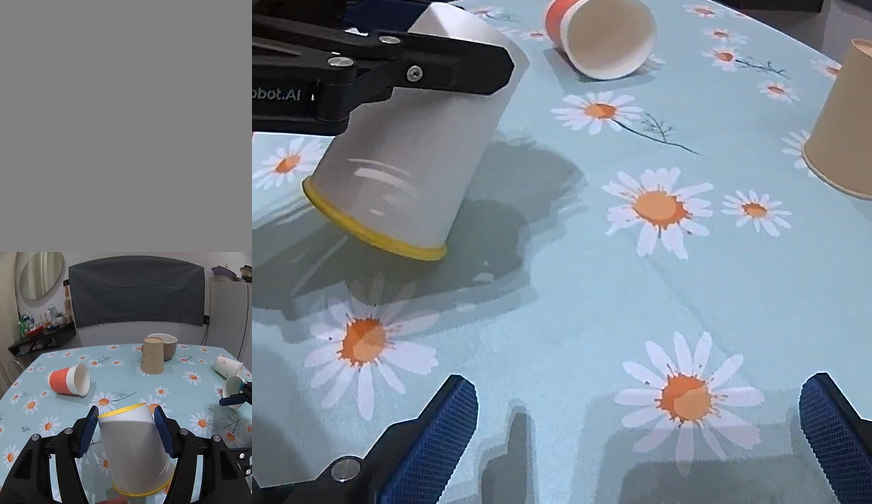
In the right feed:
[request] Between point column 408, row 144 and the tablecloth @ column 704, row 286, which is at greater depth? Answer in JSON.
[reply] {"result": "tablecloth @ column 704, row 286"}
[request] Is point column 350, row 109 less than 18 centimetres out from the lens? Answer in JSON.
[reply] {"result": true}
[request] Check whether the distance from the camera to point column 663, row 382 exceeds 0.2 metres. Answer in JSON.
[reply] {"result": false}
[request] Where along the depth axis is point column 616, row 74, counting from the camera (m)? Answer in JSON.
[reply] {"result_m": 0.322}
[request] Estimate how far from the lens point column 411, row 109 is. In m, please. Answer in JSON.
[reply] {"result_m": 0.143}
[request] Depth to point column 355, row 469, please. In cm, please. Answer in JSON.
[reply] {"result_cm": 7.4}
